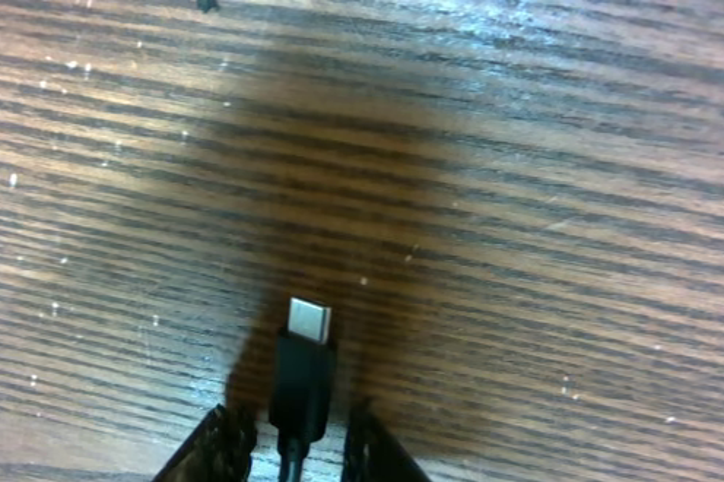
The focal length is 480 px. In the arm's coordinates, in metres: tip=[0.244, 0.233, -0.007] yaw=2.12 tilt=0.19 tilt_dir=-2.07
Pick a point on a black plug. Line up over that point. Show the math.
Black plug: at (304, 370)
Going straight down, the gripper lands at: (301, 434)
Gap right in the picture ≈ 0.001 m
Gap up in the picture ≈ 0.015 m
Picture right, in the arm's axes = (cos(yaw), sin(yaw)) = (cos(2.12), sin(2.12)) = (-0.522, 0.853)
Picture up, in the arm's axes = (-sin(yaw), cos(yaw)) = (-0.853, -0.522)
Move = gap right * picture right + gap up * picture up = 0.001 * (-0.522, 0.853) + 0.015 * (-0.853, -0.522) = (-0.013, -0.007) m
New position = tip + move = (0.244, 0.233) + (-0.013, -0.007) = (0.231, 0.226) m
Length of the move = sqrt((-0.013)^2 + (-0.007)^2) = 0.015 m
Lined up before moving (within 0.02 m)? 0.015 < 0.02, so yes
